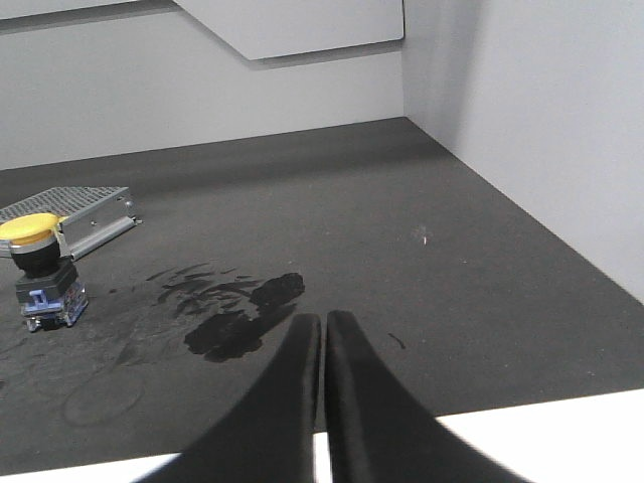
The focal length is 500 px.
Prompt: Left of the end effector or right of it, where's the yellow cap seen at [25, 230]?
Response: Left.

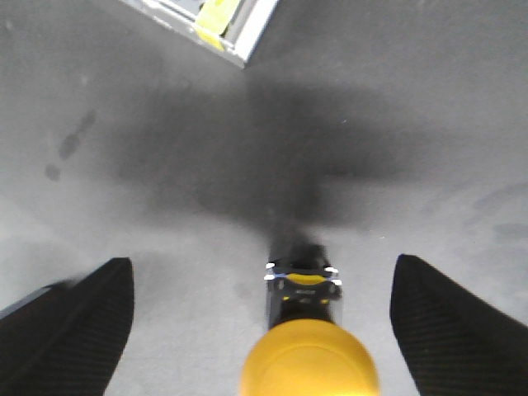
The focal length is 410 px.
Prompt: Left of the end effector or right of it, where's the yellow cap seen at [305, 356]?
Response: Right.

